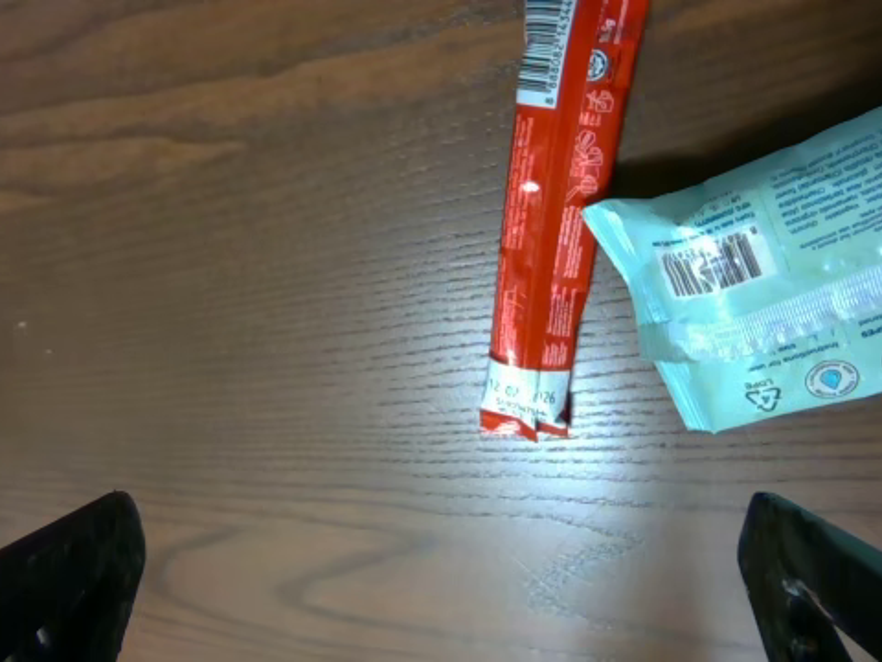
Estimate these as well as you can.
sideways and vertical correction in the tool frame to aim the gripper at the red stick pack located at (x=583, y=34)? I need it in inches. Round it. right by 2 in; up by 3 in
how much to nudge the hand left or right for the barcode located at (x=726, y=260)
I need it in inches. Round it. right by 3 in
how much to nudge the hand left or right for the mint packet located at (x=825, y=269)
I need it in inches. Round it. right by 4 in
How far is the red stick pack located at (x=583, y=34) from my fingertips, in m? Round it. 0.13 m
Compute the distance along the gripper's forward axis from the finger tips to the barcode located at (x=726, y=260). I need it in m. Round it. 0.08 m
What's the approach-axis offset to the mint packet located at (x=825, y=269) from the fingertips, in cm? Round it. 7 cm
